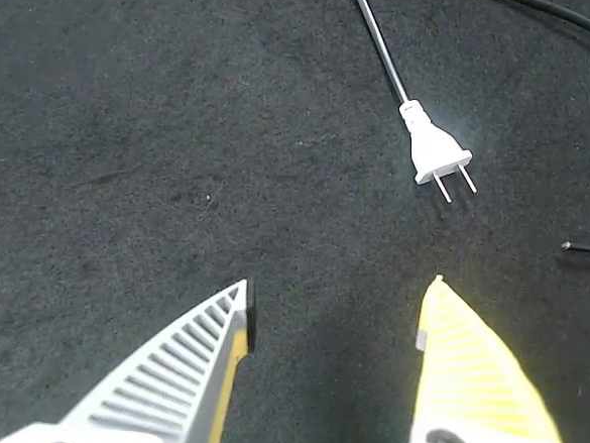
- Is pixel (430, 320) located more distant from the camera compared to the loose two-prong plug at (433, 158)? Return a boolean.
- False
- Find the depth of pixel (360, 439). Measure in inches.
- About 6.9 in.
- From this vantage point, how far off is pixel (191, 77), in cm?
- About 21.7 cm.
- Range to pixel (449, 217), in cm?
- About 20.7 cm.
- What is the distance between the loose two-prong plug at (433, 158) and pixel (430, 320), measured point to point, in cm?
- About 10.0 cm.
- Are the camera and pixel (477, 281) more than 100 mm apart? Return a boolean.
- True
